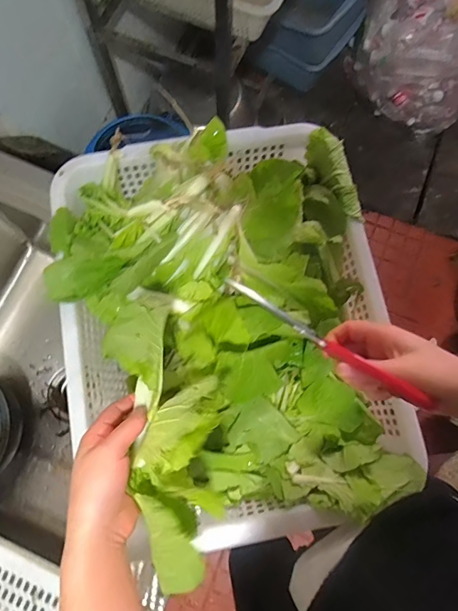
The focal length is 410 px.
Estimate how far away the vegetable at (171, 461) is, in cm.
35.8
